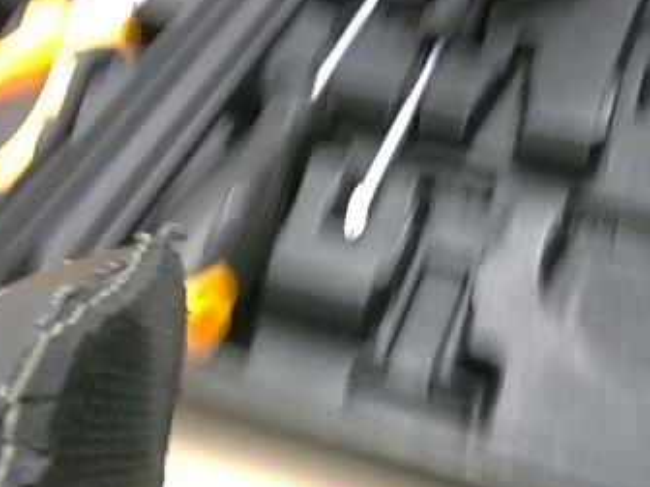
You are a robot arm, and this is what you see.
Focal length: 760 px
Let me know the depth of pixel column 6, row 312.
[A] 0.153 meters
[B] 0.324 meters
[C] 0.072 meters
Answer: C
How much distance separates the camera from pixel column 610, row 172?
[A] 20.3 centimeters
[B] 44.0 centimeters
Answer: A
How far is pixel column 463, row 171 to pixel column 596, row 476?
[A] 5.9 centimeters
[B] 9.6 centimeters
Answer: B
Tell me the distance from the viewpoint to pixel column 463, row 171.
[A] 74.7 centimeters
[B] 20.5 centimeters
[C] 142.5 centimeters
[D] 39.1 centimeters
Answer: B
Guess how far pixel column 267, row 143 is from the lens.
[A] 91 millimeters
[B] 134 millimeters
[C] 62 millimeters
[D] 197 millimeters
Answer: D
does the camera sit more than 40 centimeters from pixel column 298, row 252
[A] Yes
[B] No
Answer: B
